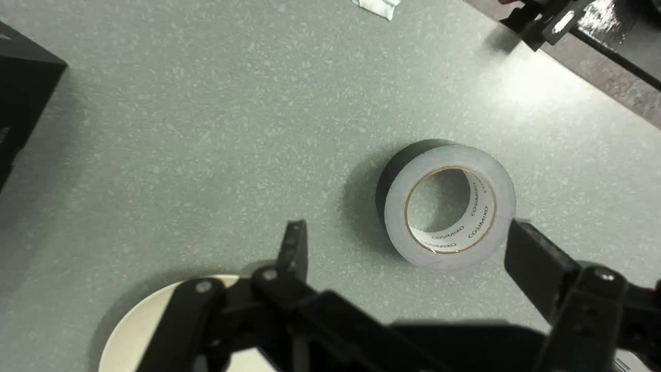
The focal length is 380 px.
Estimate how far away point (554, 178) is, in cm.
38.6
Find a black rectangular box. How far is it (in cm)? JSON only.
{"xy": [33, 68], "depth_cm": 31.5}
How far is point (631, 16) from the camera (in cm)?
34.9
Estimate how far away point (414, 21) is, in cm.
34.8
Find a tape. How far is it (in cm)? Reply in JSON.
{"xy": [451, 248], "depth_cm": 35.2}
